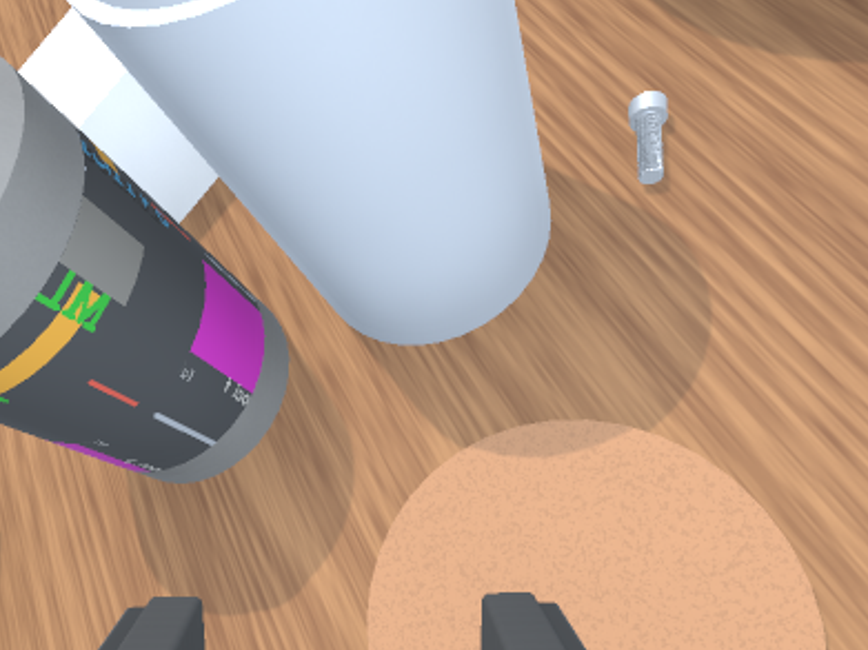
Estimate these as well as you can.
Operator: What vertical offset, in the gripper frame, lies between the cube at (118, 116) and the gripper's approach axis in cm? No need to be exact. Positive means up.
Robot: 11
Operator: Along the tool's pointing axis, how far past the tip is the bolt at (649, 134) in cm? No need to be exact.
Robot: 8
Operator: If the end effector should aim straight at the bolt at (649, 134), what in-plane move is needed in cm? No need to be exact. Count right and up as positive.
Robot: 8, 10
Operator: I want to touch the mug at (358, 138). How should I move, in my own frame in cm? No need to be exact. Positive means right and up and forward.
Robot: 0, 8, 1
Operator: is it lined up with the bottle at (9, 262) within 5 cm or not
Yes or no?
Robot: no
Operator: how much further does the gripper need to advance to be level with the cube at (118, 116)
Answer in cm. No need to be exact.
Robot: 11
